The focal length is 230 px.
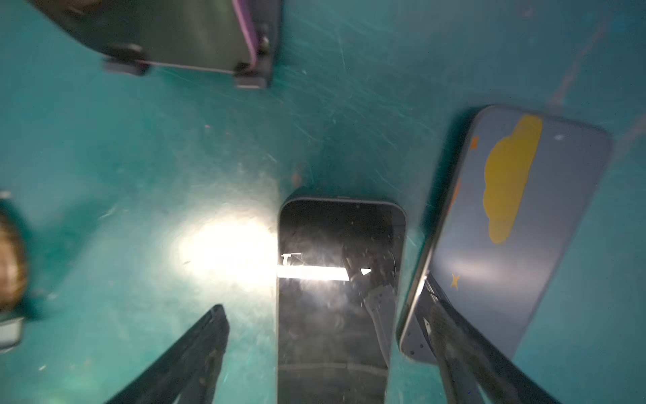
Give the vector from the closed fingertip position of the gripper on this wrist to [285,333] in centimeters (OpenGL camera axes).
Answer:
(-2.4, -3.7, -4.8)

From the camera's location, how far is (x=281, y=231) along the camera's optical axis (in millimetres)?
127

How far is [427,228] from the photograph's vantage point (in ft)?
0.434

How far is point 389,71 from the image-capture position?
0.113 metres

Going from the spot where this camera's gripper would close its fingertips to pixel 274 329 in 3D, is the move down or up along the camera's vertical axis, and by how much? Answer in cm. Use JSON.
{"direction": "down", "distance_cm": 3.7}

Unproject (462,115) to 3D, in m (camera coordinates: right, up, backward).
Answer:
(0.072, 0.034, -0.118)

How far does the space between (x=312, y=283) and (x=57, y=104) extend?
0.163 metres

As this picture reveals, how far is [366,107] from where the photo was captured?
11.7 centimetres

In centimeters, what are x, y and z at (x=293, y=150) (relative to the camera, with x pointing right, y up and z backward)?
(-1.7, 1.7, -12.2)

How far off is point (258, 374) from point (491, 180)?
0.607ft

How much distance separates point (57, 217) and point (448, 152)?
0.224 metres

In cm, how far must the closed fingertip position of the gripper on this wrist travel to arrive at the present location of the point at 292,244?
4.3

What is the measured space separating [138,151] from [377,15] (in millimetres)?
140

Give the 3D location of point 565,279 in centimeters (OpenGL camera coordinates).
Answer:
(14.7, -5.4, -13.8)

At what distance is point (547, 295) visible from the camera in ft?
0.460

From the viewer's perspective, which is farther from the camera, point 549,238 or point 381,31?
point 549,238

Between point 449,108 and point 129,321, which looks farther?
point 129,321

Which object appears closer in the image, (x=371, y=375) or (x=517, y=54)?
(x=517, y=54)

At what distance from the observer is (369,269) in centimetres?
13.2

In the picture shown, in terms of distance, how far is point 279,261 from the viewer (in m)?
0.132

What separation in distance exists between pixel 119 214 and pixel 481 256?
0.208 m

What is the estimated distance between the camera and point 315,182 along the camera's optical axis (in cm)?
12.6

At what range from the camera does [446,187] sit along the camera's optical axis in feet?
0.408

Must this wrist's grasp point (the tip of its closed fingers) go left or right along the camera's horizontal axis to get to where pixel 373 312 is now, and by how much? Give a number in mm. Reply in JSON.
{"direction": "right", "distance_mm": 31}

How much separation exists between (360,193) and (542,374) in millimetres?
173
